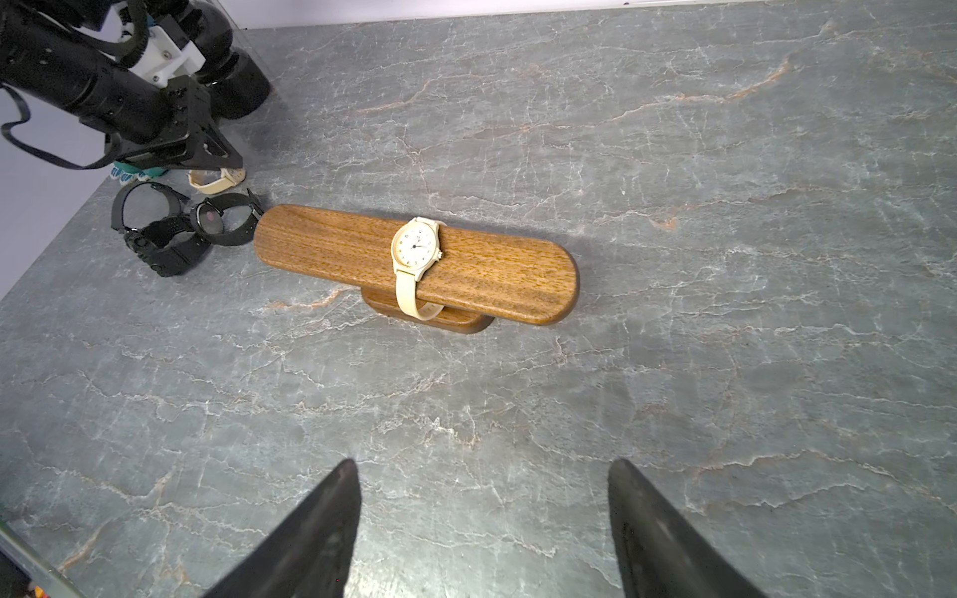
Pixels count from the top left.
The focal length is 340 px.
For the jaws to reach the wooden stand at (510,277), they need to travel 0.016 m right, 0.003 m up and 0.124 m forward.
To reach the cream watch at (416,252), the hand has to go left.
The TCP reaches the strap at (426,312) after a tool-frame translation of 0.041 m left, 0.035 m down and 0.150 m forward.
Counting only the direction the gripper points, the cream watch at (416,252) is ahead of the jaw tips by 0.140 m.
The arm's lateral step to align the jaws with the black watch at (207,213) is 0.317 m left.
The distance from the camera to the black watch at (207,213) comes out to 0.384 m.
